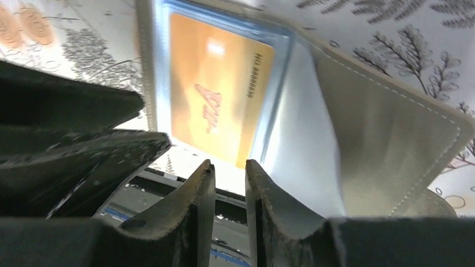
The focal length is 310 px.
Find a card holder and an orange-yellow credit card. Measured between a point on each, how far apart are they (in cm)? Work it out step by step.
Card holder: at (354, 142), depth ≈ 15.7 cm
Orange-yellow credit card: at (221, 61), depth ≈ 16.0 cm
Offset across the image ≈ 7.9 cm
Depth offset = 16.0 − 15.7 = 0.3 cm
Total distance = √(offset across the image² + depth offset²) = √(7.9² + 0.3²) = 7.9 cm
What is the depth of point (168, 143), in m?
0.164
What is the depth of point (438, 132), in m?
0.137
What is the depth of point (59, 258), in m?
0.032
